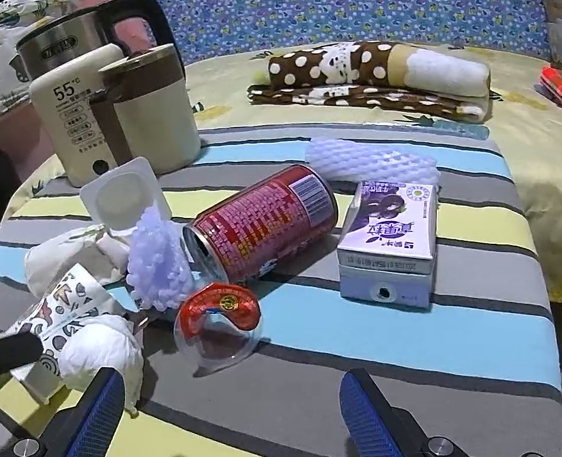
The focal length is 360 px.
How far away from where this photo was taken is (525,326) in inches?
6.36

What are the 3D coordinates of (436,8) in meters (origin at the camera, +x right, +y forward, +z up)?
(0.596, 1.069, 0.826)

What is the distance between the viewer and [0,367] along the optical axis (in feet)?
0.412

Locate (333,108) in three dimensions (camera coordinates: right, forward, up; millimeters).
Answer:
(108, 689, 238)

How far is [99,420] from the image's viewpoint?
0.075m

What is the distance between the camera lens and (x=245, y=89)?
90.3 centimetres

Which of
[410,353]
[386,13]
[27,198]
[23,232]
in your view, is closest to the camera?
[410,353]

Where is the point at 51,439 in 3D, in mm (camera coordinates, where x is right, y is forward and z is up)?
(-52, 60, -48)

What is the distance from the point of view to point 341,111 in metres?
0.674

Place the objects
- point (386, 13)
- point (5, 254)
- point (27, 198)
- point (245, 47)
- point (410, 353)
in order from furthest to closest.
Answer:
point (245, 47), point (386, 13), point (27, 198), point (5, 254), point (410, 353)

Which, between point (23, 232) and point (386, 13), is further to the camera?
point (386, 13)

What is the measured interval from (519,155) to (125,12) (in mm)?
574

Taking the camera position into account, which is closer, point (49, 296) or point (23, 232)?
point (49, 296)

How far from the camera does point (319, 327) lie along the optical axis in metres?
0.187

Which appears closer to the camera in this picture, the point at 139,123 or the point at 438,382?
the point at 438,382

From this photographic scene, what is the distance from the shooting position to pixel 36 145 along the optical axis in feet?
3.331

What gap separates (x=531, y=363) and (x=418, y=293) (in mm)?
75

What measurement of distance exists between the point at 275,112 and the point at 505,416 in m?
0.673

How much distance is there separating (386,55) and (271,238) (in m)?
0.591

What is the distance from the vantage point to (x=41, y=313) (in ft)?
0.571

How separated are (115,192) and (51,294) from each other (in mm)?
116

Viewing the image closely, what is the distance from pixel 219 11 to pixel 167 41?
110.4 centimetres

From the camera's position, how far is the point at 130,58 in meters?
0.343
